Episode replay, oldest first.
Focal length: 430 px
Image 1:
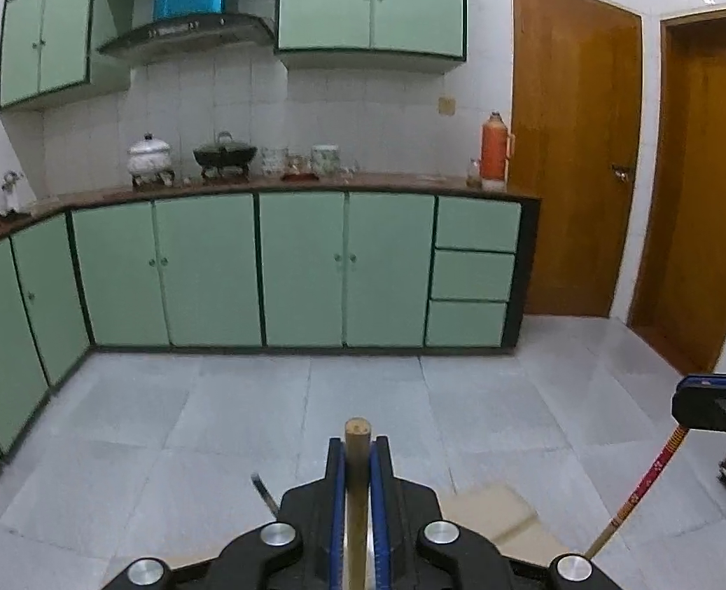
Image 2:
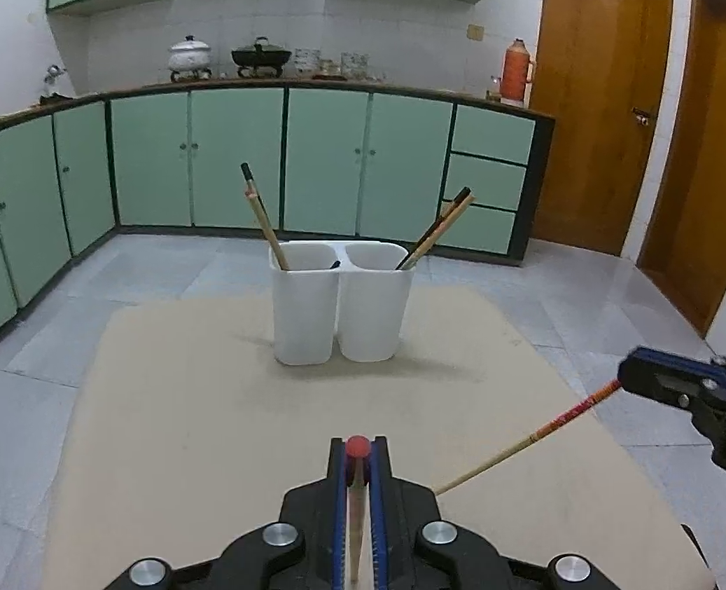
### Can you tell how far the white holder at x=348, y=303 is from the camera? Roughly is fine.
Approximately 0.5 meters.

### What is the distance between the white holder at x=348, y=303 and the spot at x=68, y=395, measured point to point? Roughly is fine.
Approximately 1.1 meters.

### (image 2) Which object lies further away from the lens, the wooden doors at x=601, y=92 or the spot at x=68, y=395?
The wooden doors at x=601, y=92.

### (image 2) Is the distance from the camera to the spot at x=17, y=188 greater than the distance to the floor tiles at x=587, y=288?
No.

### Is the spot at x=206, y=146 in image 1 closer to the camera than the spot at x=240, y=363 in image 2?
No.

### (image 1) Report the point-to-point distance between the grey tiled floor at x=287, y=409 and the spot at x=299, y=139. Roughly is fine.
Approximately 1.4 meters.

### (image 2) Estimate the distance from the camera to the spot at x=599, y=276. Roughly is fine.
Approximately 2.2 meters.

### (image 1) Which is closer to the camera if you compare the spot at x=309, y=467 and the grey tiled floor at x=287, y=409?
The spot at x=309, y=467.

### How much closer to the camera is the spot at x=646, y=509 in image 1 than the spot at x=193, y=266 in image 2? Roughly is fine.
0.7 meters.

